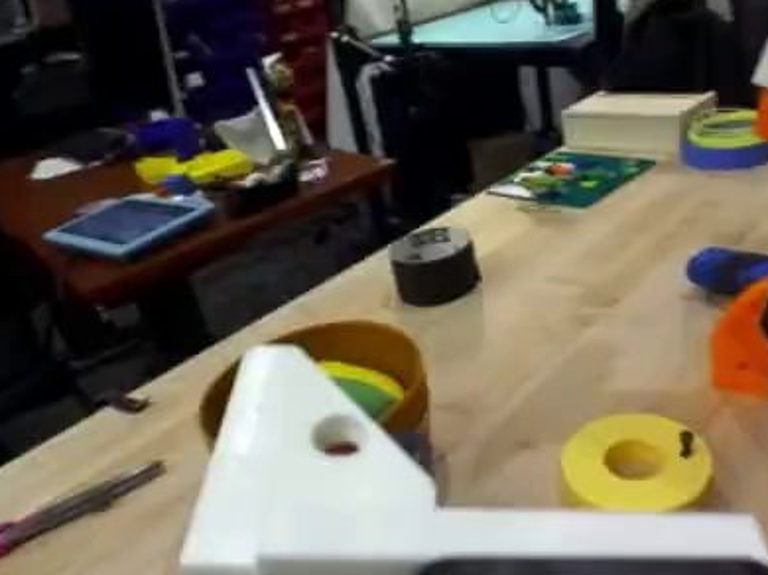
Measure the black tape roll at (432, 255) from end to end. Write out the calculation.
Physical span: about 8.1 cm
Endpoints: (394, 276), (474, 256)
Span in the image = sqrt((474 - 394)^2 + (276 - 256)^2) = 82 px
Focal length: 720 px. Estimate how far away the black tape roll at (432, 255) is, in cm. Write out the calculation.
Distance = focal length * physical span / span in the image = 720 * 8.1 / 82 = 71.1 cm
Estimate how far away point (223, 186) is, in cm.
157.8
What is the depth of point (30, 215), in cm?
177.5
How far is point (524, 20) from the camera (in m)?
2.504
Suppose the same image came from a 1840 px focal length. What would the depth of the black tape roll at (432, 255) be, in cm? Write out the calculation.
Distance = focal length * physical span / span in the image = 1840 * 8.1 / 82 = 181.8 cm
